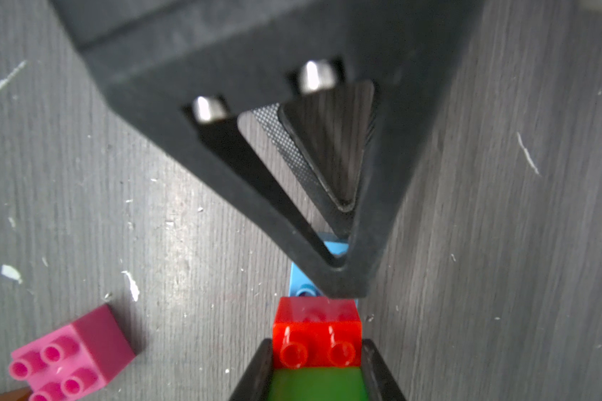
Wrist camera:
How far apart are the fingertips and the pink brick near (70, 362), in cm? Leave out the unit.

11.8

